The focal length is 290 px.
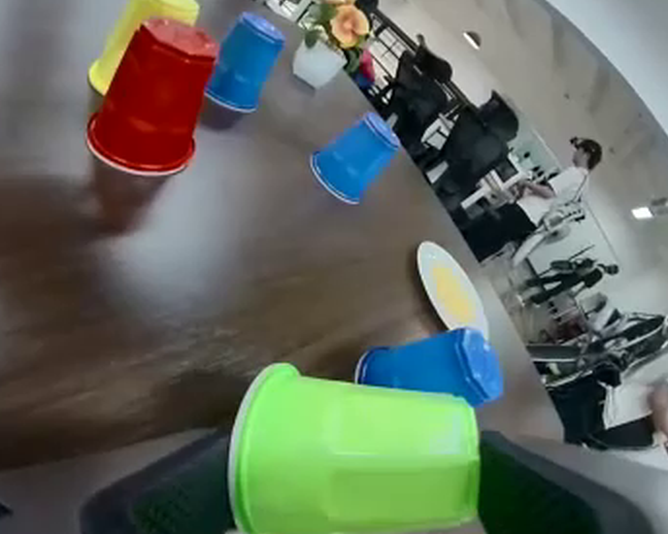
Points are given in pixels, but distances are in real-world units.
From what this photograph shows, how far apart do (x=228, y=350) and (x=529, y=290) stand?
5.305 m

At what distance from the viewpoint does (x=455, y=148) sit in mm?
1684

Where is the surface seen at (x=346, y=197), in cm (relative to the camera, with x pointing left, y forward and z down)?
(-1.3, 31.1, -7.5)

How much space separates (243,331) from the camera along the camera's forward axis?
0.517 feet

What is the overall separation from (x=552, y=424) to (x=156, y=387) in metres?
0.610

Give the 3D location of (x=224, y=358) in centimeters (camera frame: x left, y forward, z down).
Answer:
(5.7, 14.2, 4.6)

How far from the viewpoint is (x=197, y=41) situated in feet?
0.447

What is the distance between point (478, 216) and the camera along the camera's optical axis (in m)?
1.848

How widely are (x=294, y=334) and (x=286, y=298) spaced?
26 mm

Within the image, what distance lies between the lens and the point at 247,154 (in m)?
0.246

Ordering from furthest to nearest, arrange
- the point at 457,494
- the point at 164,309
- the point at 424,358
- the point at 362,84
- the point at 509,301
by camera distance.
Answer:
the point at 509,301, the point at 362,84, the point at 424,358, the point at 164,309, the point at 457,494

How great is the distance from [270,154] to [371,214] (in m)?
0.131

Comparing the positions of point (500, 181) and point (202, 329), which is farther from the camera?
point (500, 181)

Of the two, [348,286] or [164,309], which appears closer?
[164,309]

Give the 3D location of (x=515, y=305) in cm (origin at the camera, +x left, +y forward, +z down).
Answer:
(-250.0, 356.4, 50.7)

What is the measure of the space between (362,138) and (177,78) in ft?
0.593

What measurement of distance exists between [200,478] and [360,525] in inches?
1.91

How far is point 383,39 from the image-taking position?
2.653 metres

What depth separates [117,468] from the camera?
0.085 meters

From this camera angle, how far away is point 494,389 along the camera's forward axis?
14.5 centimetres

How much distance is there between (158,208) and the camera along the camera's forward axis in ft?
0.532

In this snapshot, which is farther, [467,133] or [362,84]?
[362,84]

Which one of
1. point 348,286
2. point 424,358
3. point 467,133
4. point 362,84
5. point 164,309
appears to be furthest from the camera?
point 362,84
